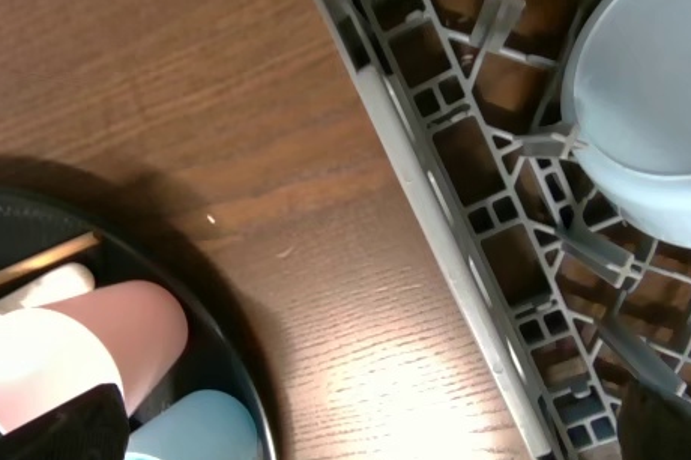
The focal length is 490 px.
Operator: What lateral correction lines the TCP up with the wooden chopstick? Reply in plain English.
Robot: Close to 18.8 cm to the left.
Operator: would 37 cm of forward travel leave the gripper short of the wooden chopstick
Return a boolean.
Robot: false
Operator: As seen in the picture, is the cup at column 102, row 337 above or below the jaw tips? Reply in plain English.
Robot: The cup at column 102, row 337 appears above the jaw tips in the picture.
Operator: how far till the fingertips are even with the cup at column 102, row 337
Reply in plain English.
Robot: Around 10.9 cm forward.
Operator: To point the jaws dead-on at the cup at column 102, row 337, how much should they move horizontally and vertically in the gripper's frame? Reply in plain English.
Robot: It's 12.2 cm to the left and 5.8 cm down in the gripper's frame.
